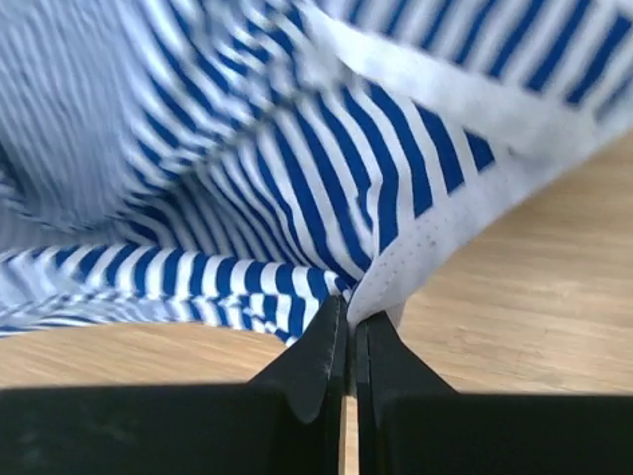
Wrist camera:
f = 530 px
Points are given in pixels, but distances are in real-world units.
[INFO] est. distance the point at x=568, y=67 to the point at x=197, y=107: 129 millimeters
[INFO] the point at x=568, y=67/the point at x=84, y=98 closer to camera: the point at x=568, y=67
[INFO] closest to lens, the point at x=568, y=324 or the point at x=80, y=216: the point at x=568, y=324
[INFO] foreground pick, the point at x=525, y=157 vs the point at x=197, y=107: the point at x=525, y=157
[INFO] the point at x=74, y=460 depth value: 33 millimeters
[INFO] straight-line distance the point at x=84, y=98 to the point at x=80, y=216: 56 millimeters
